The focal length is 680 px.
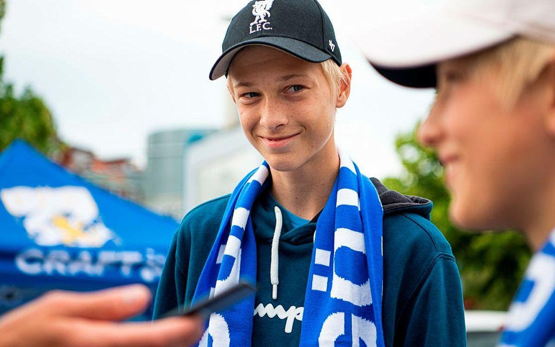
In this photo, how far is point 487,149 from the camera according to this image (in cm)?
109

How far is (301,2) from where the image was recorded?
7.41 feet

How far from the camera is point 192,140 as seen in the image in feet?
48.5

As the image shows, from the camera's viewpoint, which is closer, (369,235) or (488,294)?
(369,235)

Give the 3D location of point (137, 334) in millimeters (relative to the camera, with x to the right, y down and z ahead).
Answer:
(-186, 214, 908)

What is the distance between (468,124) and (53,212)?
4764 mm

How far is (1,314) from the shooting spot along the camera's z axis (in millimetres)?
5242

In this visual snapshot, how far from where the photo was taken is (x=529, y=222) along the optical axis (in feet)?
3.60

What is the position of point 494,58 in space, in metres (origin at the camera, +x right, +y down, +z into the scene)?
(0.35, -0.19, 1.11)

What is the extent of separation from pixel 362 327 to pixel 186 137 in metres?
20.1

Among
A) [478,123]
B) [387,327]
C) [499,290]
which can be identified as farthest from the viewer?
[499,290]

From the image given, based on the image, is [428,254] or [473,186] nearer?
[473,186]

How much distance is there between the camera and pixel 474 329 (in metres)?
6.17

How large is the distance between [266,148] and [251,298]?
0.47m

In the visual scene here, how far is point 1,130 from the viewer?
16135 mm

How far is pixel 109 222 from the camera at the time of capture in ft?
18.4

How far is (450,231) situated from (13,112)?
45.9 ft

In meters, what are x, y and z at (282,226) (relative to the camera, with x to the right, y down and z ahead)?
(0.02, 0.18, 2.29)

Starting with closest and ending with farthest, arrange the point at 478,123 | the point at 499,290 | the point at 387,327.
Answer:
1. the point at 478,123
2. the point at 387,327
3. the point at 499,290

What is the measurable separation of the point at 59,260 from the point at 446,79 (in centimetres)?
440

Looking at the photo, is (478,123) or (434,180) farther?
(434,180)

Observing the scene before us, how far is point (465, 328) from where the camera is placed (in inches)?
80.1

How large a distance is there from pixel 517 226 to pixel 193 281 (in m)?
1.37
